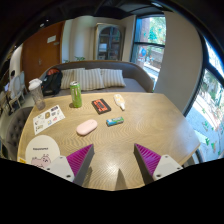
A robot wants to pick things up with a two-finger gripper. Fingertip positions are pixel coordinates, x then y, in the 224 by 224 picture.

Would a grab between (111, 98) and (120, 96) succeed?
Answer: No

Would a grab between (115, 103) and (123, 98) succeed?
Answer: Yes

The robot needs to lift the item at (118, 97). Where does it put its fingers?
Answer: [[114, 102], [125, 101]]

